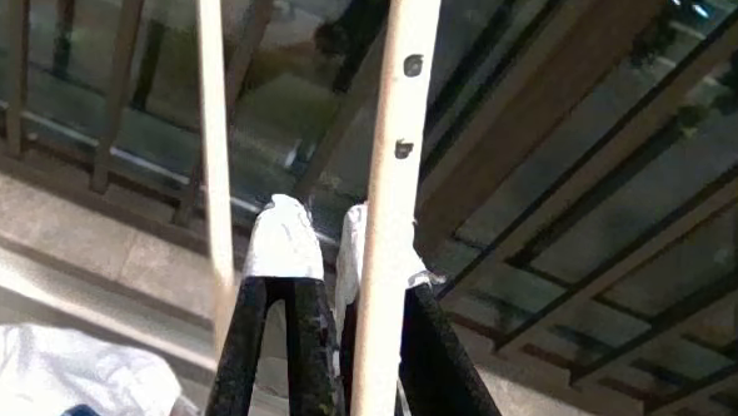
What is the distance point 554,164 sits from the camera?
0.890 metres

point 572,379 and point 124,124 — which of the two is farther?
point 572,379

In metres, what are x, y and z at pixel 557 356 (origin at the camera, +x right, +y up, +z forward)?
(0.268, -0.216, 1.212)

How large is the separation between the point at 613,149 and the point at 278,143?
14.68 inches

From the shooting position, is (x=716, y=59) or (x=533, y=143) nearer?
(x=716, y=59)

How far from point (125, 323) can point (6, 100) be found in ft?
1.363

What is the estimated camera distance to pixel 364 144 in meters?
0.948

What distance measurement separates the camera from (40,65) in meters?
0.938

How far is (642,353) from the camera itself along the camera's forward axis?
111.7cm

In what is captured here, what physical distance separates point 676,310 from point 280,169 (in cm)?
52.1

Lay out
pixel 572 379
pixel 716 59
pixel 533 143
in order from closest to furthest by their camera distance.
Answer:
pixel 716 59 < pixel 533 143 < pixel 572 379

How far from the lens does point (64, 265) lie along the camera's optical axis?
107.2 cm

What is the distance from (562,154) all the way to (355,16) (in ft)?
0.853

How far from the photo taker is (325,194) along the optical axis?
103.9cm

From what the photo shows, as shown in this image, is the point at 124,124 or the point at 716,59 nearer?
the point at 716,59

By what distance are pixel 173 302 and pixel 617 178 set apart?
58.8 centimetres

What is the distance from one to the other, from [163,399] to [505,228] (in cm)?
45.3

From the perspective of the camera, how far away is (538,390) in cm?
123.0

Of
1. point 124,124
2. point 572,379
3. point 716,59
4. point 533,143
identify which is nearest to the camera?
point 716,59

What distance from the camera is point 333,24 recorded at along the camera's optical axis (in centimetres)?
80.0

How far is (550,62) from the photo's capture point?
76.6 centimetres

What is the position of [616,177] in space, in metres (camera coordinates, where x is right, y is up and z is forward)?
(0.250, 0.030, 0.880)

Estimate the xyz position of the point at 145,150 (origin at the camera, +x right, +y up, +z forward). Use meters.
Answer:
(-0.293, 0.075, 1.039)
